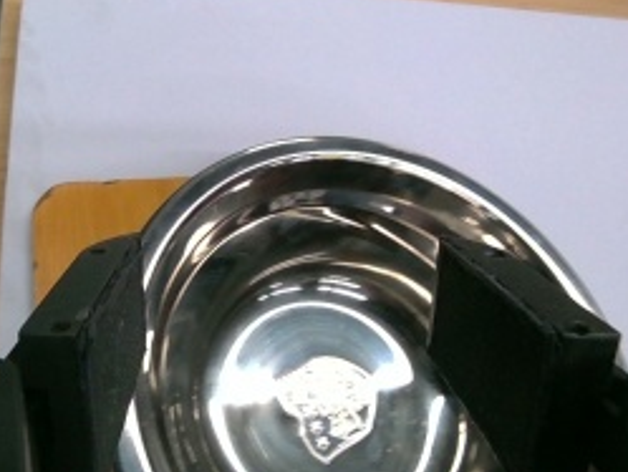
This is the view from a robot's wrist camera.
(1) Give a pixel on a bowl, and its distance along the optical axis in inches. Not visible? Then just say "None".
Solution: column 314, row 359, 6.8 inches
